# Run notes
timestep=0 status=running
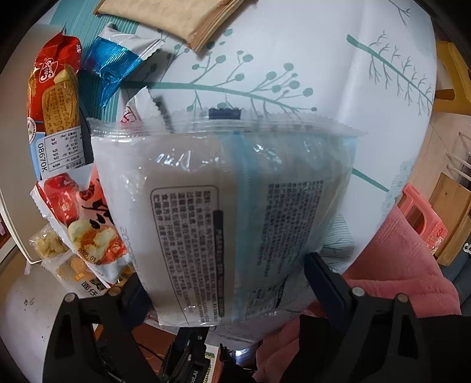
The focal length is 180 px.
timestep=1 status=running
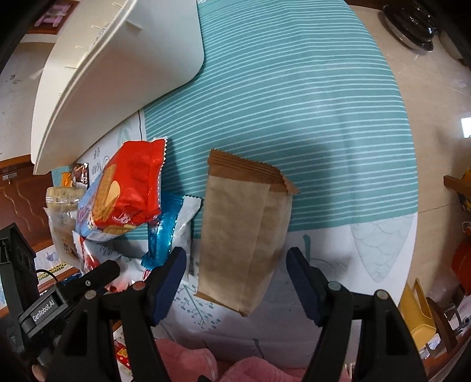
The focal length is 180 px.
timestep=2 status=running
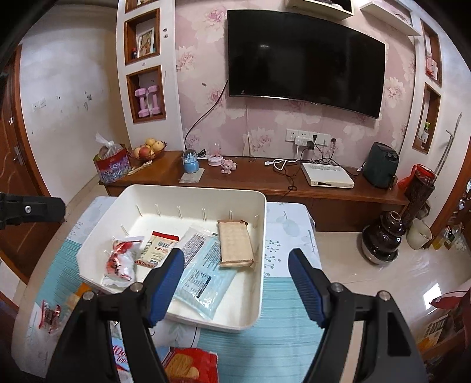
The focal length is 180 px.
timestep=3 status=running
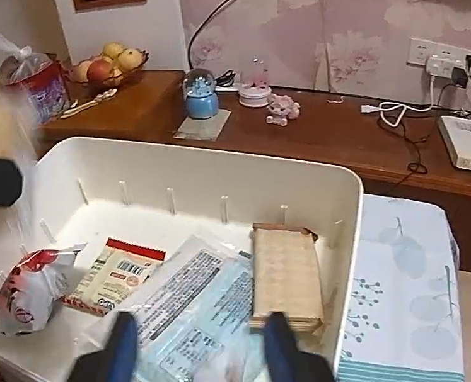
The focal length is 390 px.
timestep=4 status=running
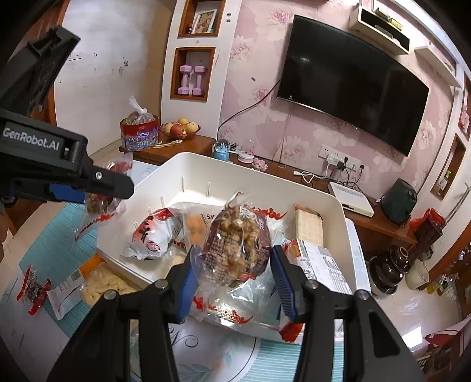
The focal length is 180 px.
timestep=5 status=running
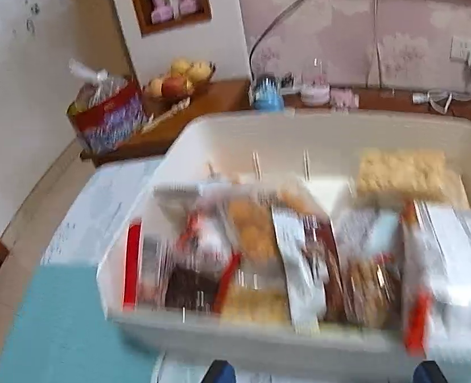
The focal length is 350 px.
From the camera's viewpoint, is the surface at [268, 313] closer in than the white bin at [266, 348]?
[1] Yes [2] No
[2] No
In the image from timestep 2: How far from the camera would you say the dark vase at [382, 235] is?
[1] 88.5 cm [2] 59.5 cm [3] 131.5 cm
[1] 88.5 cm
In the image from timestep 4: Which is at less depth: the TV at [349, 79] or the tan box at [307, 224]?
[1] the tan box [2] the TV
[1] the tan box
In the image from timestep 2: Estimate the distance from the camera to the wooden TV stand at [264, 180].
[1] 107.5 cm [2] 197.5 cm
[1] 107.5 cm
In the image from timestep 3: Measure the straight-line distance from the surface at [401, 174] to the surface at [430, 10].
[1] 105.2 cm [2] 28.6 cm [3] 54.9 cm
[3] 54.9 cm
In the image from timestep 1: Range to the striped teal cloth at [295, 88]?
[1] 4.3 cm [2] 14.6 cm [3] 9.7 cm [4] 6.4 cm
[3] 9.7 cm
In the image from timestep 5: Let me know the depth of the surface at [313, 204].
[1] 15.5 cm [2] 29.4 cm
[2] 29.4 cm
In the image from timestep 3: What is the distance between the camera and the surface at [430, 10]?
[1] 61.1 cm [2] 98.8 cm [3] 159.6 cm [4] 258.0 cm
[2] 98.8 cm
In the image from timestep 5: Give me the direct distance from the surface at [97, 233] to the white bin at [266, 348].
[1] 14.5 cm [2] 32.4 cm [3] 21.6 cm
[2] 32.4 cm
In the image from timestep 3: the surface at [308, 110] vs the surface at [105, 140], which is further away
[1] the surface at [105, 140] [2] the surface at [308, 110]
[2] the surface at [308, 110]
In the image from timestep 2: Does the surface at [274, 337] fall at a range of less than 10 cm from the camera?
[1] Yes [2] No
[2] No
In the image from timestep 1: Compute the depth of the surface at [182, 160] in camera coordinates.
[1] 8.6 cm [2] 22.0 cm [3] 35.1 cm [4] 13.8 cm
[4] 13.8 cm
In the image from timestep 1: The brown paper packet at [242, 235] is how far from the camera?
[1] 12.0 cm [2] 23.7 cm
[1] 12.0 cm
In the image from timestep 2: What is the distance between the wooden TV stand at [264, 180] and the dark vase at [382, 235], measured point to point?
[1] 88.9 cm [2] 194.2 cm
[1] 88.9 cm
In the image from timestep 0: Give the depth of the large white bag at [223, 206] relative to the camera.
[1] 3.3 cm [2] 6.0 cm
[2] 6.0 cm
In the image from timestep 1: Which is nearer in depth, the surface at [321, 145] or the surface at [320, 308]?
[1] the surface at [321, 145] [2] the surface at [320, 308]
[2] the surface at [320, 308]
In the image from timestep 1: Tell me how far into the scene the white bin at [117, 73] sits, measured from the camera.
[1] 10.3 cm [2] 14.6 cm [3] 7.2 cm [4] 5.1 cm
[3] 7.2 cm
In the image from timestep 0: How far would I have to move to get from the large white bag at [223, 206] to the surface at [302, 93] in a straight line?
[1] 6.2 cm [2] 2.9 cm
[1] 6.2 cm
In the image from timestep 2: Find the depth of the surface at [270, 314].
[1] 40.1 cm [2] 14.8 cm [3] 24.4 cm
[3] 24.4 cm
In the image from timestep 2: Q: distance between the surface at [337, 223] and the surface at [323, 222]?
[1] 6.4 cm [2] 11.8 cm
[2] 11.8 cm
